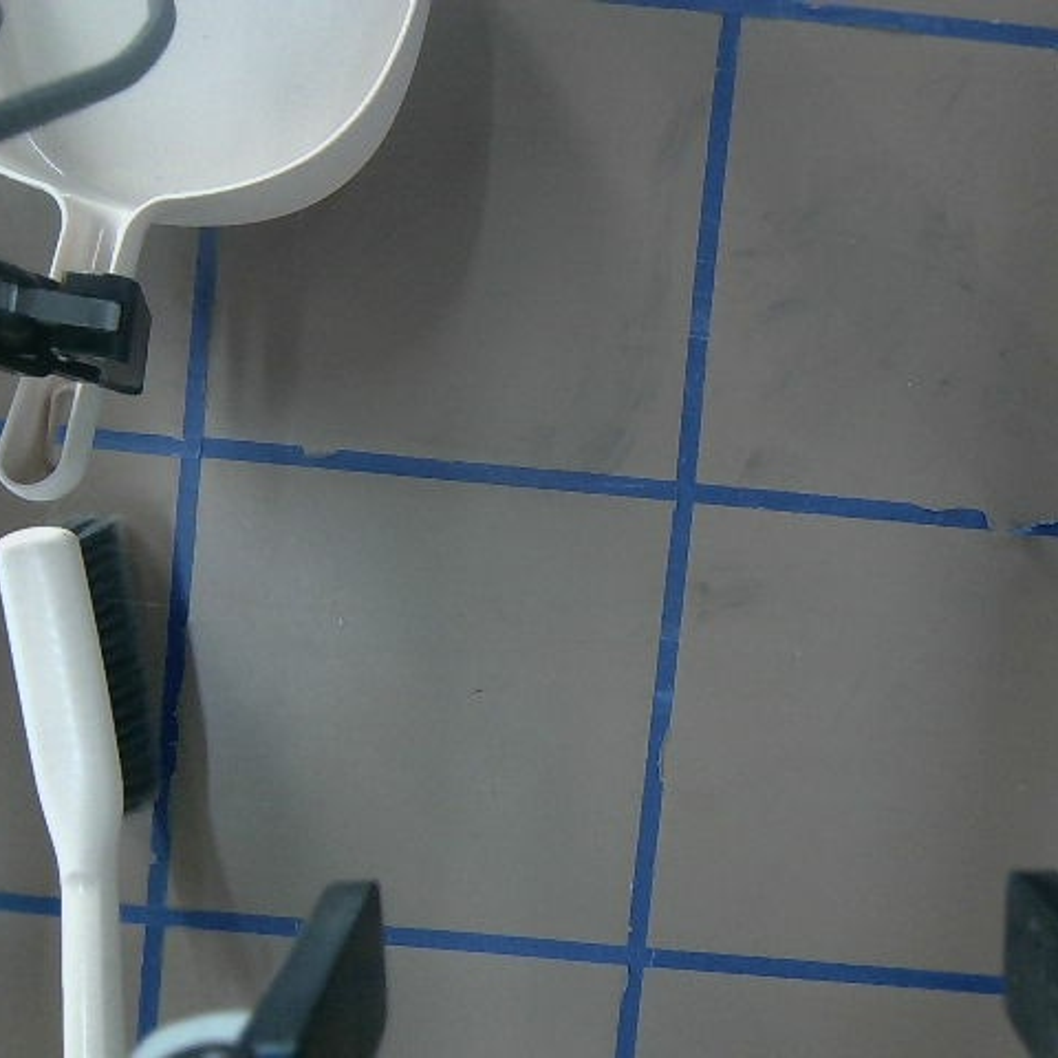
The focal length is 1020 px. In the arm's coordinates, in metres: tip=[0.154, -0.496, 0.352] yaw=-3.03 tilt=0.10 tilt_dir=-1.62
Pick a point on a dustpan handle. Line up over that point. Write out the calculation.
Dustpan handle: at (102, 241)
Spot straight below the gripper: (630, 646)
Offset right in the image: about -0.226 m
Offset up in the image: about 0.187 m
Image right, in the arm's axes = (cos(yaw), sin(yaw)) = (cos(-3.03), sin(-3.03)) = (-0.994, -0.111)
Image up, in the arm's axes = (-sin(yaw), cos(yaw)) = (0.111, -0.994)
Move = offset right * image right + offset up * image up = -0.226 * (-0.994, -0.111) + 0.187 * (0.111, -0.994) = (0.245, -0.161) m
Target = tip + move = (0.154, -0.496) + (0.245, -0.161) = (0.399, -0.657) m
Length of the move = sqrt(0.245^2 + (-0.161)^2) = 0.293 m
Lined up before the move (within 0.02 m)? 0.293 >= 0.02, so no
